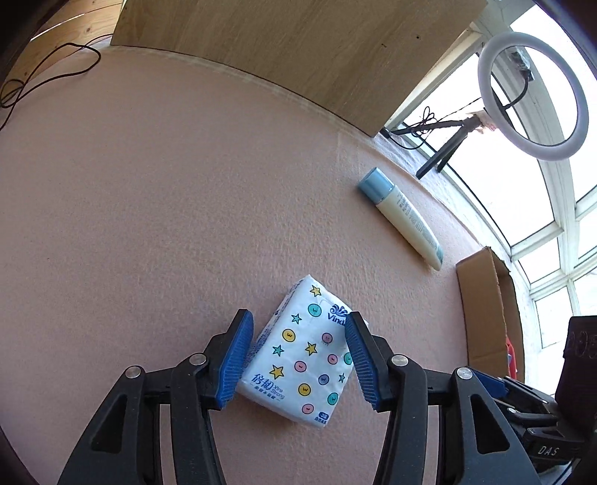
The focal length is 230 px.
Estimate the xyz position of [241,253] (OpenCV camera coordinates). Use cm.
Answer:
(-3.8, 0.0, 14.6)

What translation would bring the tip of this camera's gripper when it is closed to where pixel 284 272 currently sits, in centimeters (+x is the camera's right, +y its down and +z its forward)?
(-1.0, -2.2, 2.5)

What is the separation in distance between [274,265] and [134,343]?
0.102 meters

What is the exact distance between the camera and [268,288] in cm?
14.6

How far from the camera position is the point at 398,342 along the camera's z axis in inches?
7.03

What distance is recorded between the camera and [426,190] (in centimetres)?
36.1

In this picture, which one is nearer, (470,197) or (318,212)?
(318,212)

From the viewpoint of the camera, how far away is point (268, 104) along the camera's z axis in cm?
24.7

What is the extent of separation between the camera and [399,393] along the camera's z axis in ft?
0.194

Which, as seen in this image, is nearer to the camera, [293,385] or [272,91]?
[293,385]

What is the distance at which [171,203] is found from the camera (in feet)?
0.446

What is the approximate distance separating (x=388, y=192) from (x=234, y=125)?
0.575 ft

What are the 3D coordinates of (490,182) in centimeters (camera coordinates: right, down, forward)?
(62.3, -23.1, 52.8)

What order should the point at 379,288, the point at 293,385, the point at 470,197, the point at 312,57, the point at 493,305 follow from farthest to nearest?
the point at 470,197 → the point at 312,57 → the point at 493,305 → the point at 379,288 → the point at 293,385

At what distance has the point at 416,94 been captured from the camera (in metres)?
0.337

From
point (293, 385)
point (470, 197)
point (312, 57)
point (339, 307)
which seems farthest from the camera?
point (470, 197)

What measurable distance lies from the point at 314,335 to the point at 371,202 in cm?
18.2

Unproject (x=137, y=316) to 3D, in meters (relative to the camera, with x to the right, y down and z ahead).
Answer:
(-0.088, 0.034, 0.099)

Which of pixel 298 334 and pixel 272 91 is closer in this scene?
pixel 298 334

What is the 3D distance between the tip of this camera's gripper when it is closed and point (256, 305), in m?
0.027

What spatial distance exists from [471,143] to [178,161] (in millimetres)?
690

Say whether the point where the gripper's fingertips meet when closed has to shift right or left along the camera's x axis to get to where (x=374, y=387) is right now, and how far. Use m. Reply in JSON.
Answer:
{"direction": "right", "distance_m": 0.026}

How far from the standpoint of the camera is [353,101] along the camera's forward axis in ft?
0.994

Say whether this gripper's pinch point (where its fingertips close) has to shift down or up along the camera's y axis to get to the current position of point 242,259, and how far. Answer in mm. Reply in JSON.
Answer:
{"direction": "up", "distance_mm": 31}

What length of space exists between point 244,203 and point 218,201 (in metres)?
0.020

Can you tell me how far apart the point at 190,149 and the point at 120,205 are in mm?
77

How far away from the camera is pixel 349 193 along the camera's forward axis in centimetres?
23.3
